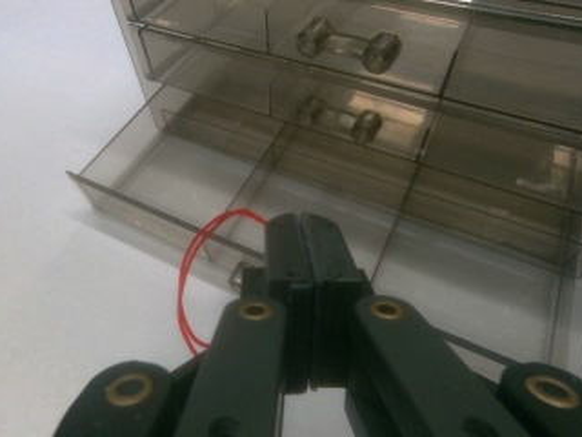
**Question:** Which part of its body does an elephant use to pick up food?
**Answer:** An elephant uses its trunk to pick up food.

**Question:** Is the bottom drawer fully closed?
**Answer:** No, the bottom drawer is pulled open.

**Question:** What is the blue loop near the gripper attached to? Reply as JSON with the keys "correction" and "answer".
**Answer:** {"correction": "The loop is red, not blue.", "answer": "It seems to be attached to the front handle of the bottom drawer."}

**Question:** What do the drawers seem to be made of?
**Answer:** They seem to be made of see-through, smoky-tinted plastic.

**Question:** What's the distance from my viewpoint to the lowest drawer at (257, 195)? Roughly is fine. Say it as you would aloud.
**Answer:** eight inches

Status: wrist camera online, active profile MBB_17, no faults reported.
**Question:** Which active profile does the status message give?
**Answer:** The active profile is MBB_17.

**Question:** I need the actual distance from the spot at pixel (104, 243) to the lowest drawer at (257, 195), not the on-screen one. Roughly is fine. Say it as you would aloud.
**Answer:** three inches

